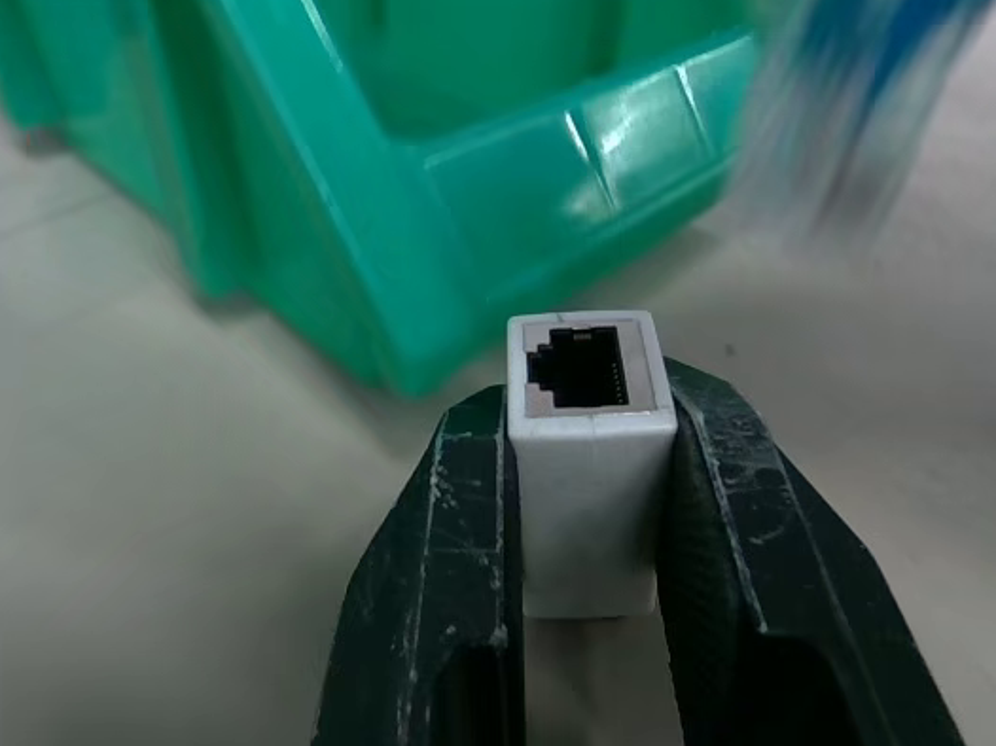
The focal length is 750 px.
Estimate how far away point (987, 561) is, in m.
0.10
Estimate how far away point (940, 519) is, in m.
0.10
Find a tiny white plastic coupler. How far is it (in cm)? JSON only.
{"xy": [587, 453], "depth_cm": 7.7}
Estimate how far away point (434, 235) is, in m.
0.09
